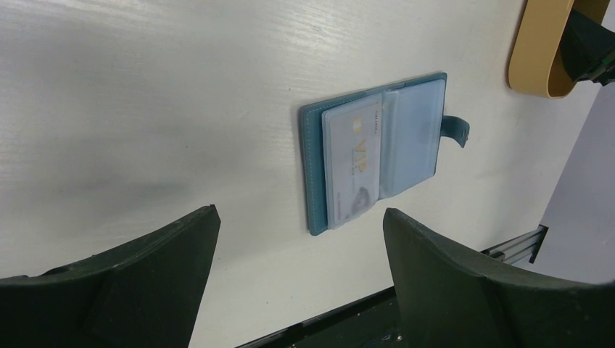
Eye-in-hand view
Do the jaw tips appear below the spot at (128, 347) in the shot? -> No.
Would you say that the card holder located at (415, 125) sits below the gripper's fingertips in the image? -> No.
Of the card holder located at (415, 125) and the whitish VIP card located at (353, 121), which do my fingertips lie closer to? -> The whitish VIP card is the closer one.
